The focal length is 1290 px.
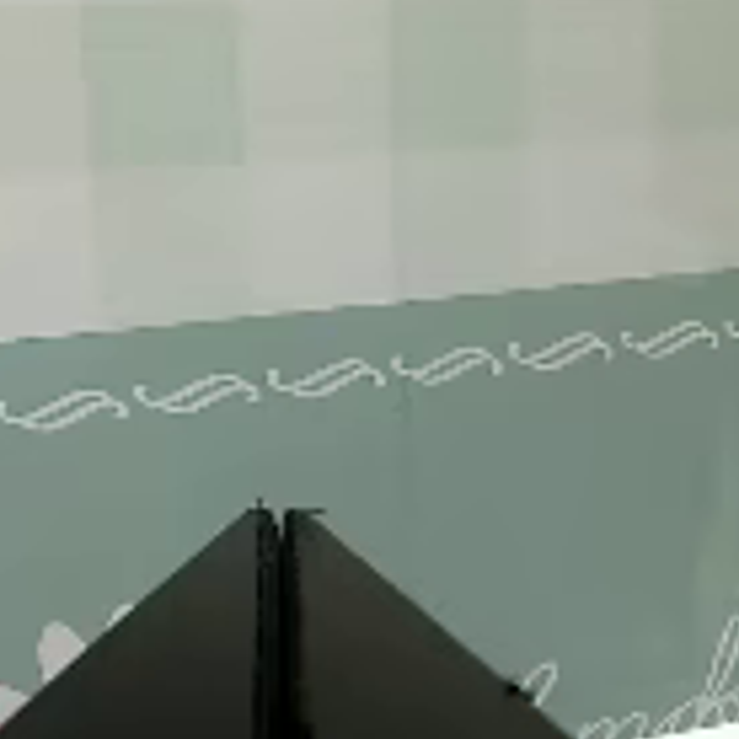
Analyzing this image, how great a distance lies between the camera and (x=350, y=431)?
0.345 m

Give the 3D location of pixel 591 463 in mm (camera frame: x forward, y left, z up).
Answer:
(374, -64, -27)

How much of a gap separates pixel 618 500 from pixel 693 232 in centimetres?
8.0

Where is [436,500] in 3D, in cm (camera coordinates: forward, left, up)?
(35.8, -1.8, -3.6)

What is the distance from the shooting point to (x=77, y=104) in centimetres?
30.3

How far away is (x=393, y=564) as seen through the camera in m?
0.357

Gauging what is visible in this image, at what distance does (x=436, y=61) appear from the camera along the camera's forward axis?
13.13 inches

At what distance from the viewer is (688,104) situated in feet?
1.191

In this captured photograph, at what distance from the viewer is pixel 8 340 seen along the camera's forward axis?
1.010 ft

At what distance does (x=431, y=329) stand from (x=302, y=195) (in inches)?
2.04

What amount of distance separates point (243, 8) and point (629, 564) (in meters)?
0.195

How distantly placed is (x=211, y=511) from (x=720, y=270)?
163 millimetres

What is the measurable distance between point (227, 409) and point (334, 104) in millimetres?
83

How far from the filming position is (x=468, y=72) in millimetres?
337

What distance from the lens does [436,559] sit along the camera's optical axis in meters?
0.361

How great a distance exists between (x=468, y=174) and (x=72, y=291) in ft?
0.357

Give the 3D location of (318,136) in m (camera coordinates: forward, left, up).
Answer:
(0.326, 0.013, 0.059)

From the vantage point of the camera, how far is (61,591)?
32.4 cm
